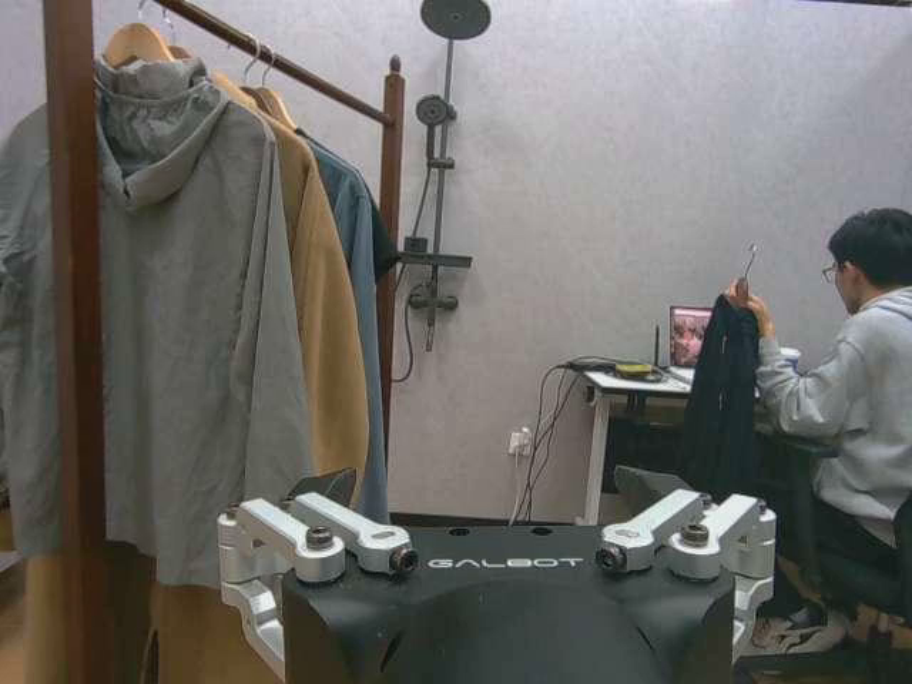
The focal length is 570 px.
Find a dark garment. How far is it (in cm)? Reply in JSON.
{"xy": [720, 456], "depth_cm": 145.3}
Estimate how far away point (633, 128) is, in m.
2.148
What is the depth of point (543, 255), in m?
2.209
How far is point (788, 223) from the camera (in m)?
2.189
